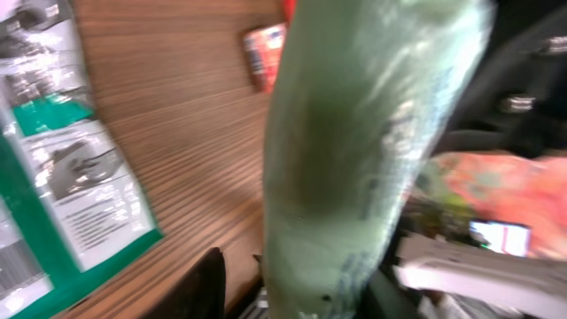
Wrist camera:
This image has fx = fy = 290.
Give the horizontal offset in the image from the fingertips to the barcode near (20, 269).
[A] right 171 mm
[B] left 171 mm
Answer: B
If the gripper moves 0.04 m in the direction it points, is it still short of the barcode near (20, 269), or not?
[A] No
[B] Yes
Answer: B
